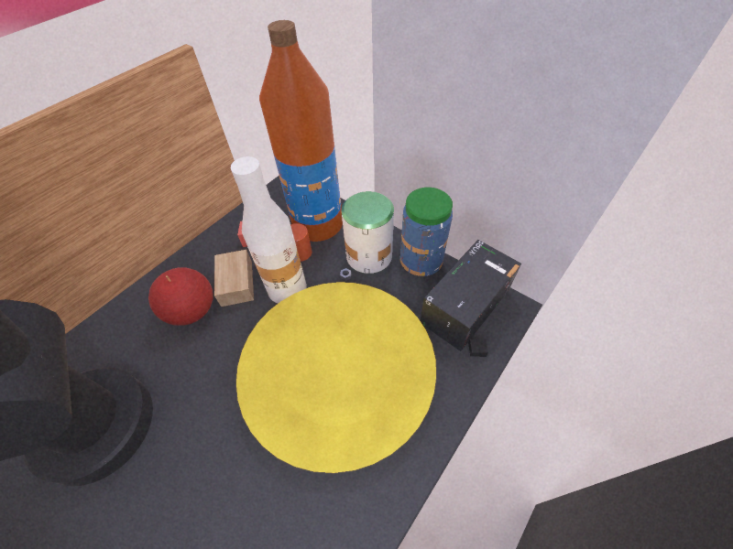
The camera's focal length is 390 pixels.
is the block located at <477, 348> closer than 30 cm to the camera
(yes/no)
No

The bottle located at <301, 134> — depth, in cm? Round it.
49

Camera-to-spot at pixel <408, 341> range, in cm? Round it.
52

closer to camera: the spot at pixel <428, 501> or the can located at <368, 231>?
can located at <368, 231>

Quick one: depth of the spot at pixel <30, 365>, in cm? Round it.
33

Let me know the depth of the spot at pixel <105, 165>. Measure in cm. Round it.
69

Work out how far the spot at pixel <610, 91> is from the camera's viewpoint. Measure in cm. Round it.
60

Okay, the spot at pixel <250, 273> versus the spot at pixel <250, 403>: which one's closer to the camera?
spot at pixel <250, 403>

